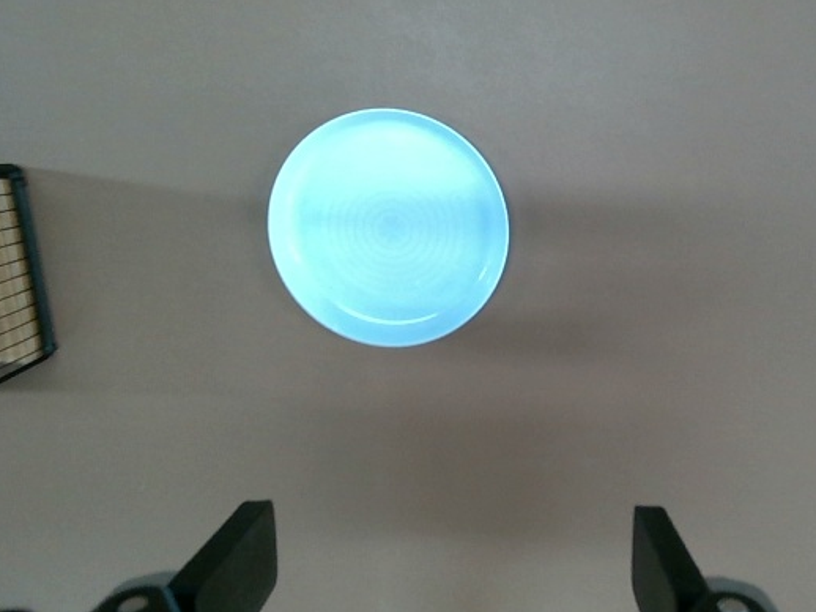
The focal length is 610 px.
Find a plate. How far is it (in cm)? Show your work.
Location: (389, 226)
Edges: (268, 227), (508, 227)
Size in pixels = 508 − 268 = 240 px
True size ≈ 18.7 cm
Distance from the camera = focal length × true size ÷ size in pixels = 610 × 18.7 ÷ 240 = 47.5 cm
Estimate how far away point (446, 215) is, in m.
0.484
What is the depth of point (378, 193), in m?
0.479
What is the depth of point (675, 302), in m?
0.506
